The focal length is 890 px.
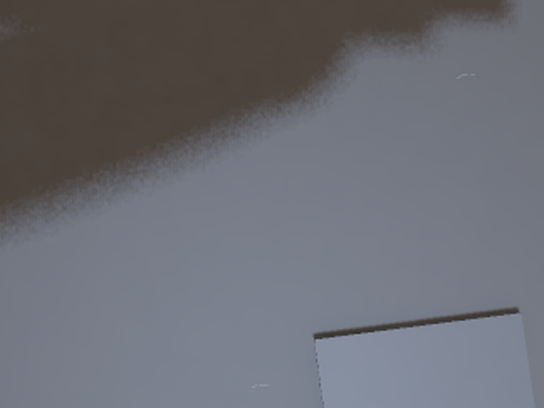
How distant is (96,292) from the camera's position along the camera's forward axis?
1.261 ft

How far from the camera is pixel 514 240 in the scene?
1.272 ft

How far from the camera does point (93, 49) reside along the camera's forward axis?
376 mm

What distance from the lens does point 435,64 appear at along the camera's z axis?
38.1cm

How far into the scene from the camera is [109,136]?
38.0 cm

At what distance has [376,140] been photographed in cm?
38.3

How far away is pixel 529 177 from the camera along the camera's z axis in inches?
15.19

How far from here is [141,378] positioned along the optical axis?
388mm

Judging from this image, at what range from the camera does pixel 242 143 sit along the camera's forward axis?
1.251 ft
